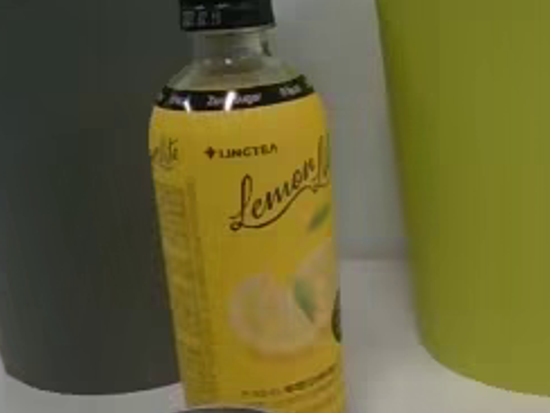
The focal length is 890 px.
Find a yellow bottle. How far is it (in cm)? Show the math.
Location: (242, 161)
Edges: (162, 241), (333, 230)
Size in the image = √((333 − 162)² + (241 − 230)²) = 171 px
True size ≈ 6.0 cm
Distance from the camera = focal length × true size ÷ size in the image = 890 × 6.0 ÷ 171 = 31.2 cm
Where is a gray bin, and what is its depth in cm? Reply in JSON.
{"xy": [34, 86], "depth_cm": 38.7}
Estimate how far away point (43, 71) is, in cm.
38.3
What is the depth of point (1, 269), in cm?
44.5
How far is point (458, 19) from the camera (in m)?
0.36
